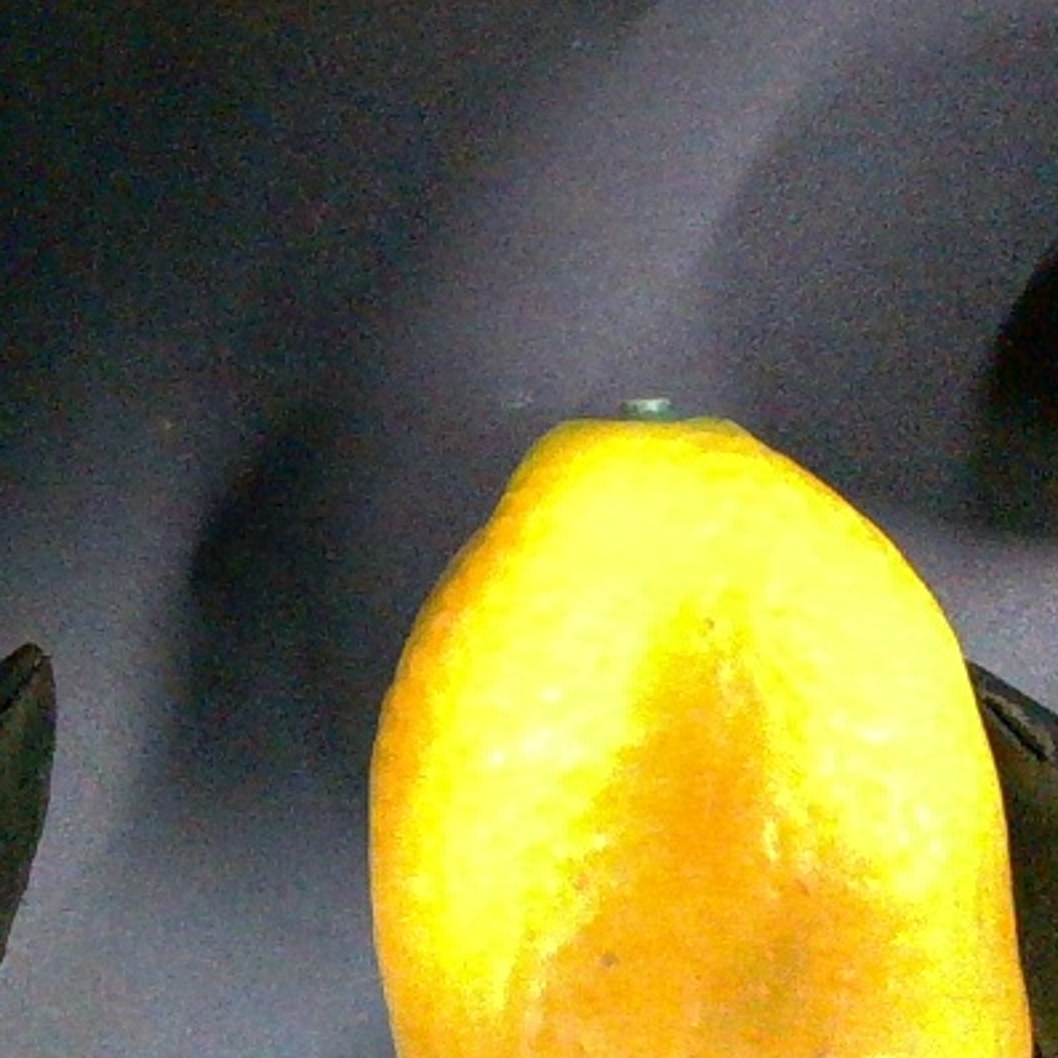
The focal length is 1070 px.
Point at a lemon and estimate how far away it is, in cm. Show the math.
Location: (696, 766)
Edges: (374, 751), (990, 751)
Apparent size = 990 - 374 = 616 px
Actual size ~ 4.7 cm
Depth = focal length * actual size / apparent size = 1070 * 4.7 / 616 = 8.2 cm
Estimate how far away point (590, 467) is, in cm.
8.7
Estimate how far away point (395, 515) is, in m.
0.124
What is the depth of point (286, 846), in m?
0.126
